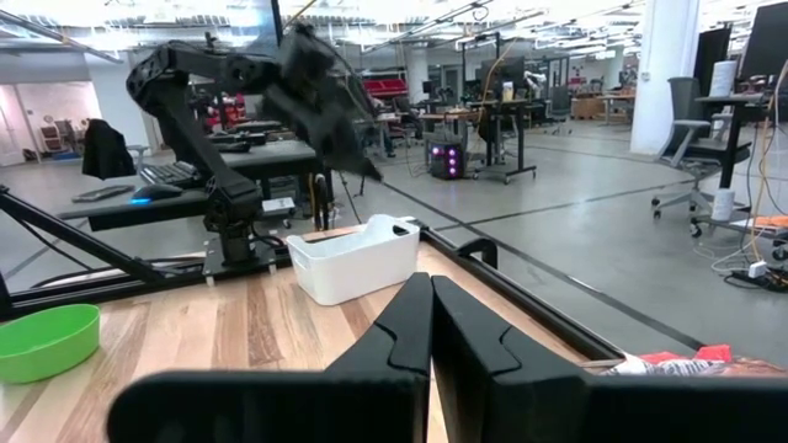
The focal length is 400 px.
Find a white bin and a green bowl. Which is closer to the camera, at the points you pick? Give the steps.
White bin: pixel (349, 265), depth ≈ 56.8 cm
Green bowl: pixel (37, 361), depth ≈ 45.7 cm
Depths: 45.7 < 56.8
Closer to the camera: green bowl
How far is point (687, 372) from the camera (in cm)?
23.9
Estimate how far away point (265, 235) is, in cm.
80.9
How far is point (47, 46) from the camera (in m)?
4.493
